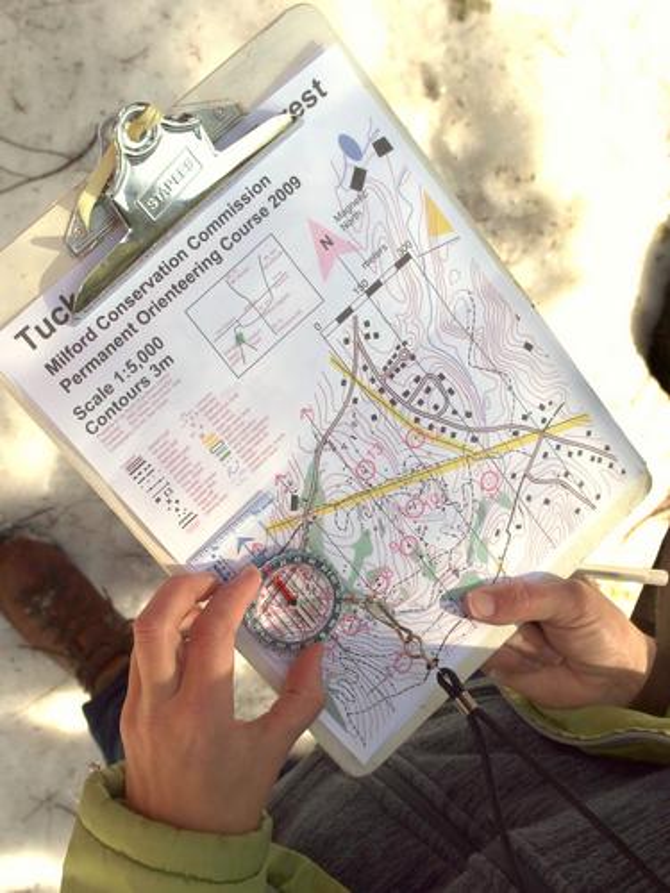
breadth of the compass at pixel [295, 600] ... 5.5 cm
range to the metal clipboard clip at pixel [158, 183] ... 63.4 cm
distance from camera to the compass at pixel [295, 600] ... 68.9 cm
